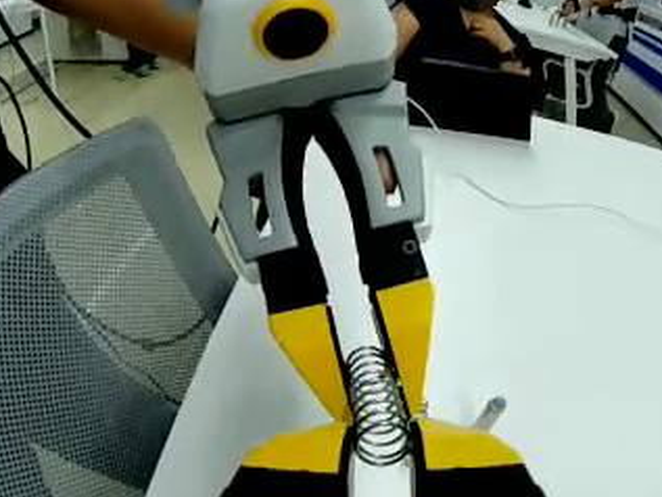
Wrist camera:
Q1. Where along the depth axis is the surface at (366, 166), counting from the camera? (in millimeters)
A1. The surface at (366, 166) sits about 165 mm away.

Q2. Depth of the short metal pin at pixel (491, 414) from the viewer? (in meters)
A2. The camera is 0.24 m from the short metal pin at pixel (491, 414).

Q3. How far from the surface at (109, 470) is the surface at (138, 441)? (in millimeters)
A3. About 40 mm apart.

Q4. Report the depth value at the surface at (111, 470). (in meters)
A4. The depth is 0.27 m.

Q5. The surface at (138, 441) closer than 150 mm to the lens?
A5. No.

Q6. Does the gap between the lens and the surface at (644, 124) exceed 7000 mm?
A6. No.

